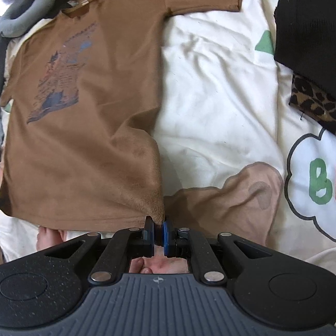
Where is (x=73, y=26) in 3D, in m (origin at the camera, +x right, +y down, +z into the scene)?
(-0.267, -0.420, 0.395)

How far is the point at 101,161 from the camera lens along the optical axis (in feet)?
0.69

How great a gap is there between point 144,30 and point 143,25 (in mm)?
17

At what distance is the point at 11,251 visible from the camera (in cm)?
37.7

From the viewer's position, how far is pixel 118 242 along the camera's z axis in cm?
8.0

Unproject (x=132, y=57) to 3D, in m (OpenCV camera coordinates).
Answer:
(-0.055, -0.180, 0.271)

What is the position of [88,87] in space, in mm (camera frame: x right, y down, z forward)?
(-140, -145, 299)

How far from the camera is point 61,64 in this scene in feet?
1.20

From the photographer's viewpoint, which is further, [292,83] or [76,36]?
[76,36]

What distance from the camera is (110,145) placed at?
8.57 inches

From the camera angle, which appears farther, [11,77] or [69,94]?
[11,77]

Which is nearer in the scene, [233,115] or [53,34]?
[233,115]

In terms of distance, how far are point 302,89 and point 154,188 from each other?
0.626ft

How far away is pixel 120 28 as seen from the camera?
11.97 inches

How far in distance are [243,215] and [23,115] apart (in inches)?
21.60

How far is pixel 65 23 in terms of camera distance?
41.8 centimetres

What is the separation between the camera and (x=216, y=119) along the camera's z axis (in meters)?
0.20

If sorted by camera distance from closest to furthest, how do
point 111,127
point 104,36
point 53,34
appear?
point 111,127, point 104,36, point 53,34

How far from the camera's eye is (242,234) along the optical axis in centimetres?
18.3

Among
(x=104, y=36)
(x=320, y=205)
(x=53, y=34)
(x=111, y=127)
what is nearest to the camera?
(x=320, y=205)

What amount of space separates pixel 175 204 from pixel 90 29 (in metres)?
0.46

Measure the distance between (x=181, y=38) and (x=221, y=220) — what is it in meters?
0.27

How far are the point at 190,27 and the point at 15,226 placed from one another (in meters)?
0.61
